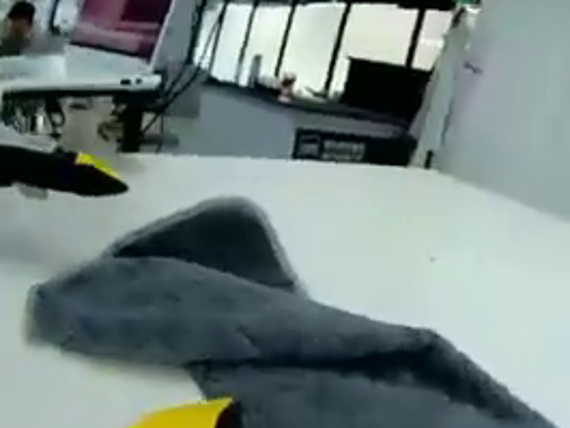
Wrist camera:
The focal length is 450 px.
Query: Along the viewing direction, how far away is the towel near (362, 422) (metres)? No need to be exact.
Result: ~0.22 m
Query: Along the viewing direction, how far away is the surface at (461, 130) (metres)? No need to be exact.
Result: ~2.84 m
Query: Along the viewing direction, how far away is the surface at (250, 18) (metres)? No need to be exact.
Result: ~6.07 m
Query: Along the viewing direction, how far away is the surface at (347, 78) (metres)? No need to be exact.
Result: ~4.59 m
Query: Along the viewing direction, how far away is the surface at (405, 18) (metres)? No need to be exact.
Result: ~4.04 m
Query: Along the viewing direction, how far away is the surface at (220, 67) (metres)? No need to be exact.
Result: ~6.62 m
